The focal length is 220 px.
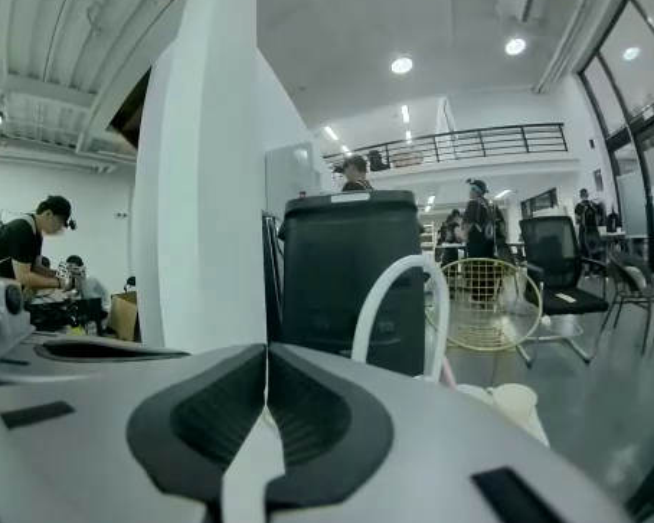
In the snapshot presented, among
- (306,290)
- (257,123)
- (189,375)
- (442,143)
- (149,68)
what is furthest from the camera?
(442,143)

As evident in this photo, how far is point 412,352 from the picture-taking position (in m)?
0.82

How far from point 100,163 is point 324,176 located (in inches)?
145.94

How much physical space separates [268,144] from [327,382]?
2.63 m

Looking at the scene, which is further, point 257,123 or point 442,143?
point 442,143

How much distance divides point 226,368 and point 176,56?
3.080ft

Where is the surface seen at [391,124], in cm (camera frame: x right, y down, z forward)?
(194.4, -371.5, 548.1)

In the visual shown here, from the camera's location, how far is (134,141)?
5.899 feet

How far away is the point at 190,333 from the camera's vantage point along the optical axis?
45.5 centimetres

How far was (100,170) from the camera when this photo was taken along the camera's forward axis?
2.21 metres

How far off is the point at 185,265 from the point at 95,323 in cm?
122.7

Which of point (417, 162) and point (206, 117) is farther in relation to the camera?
point (417, 162)

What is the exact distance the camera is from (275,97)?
237.4 cm

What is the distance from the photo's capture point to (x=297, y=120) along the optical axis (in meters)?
2.91

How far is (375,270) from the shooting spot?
0.79m

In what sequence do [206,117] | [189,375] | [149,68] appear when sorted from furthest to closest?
[149,68] > [206,117] > [189,375]

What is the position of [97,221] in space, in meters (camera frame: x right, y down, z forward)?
(-3.784, -0.606, 2.321)

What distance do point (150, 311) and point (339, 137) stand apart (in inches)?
254.85

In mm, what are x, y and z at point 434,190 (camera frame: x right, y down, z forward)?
(2811, -1733, 5390)

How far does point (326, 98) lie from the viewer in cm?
505.7

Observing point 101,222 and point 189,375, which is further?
point 101,222

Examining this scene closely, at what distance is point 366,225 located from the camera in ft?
2.56

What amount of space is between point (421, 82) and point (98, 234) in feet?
25.72
